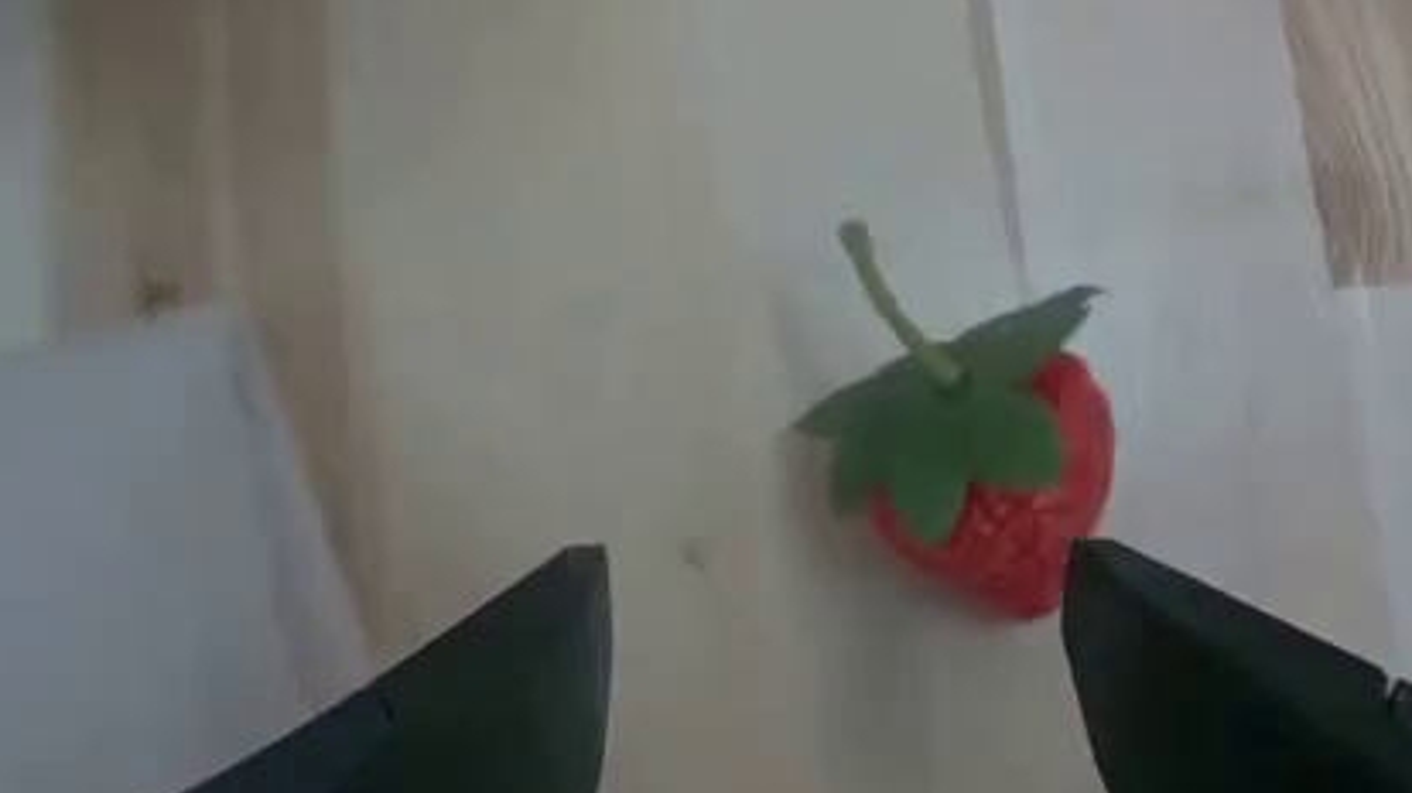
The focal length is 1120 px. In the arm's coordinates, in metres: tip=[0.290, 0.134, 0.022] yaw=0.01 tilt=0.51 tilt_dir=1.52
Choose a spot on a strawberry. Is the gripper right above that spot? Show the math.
Strawberry: at (982, 469)
Spot straight below the gripper: (807, 577)
Gap right in the image ≈ 0.021 m
Gap up in the image ≈ 0.014 m
Image right, in the arm's axes = (cos(yaw), sin(yaw)) = (cos(0.01), sin(0.01)) = (1.000, 0.010)
Image up, in the arm's axes = (-sin(yaw), cos(yaw)) = (-0.010, 1.000)
Move = gap right × image right + gap up × image up = 0.021 × (1.000, 0.010) + 0.014 × (-0.010, 1.000) = (0.021, 0.014) m
New position = tip + move = (0.290, 0.134) + (0.021, 0.014) = (0.311, 0.148) m
Length of the move = √(0.021² + 0.014²) = 0.025 m
Lined up (within 0.02 m)? 0.025 ≥ 0.02, so no
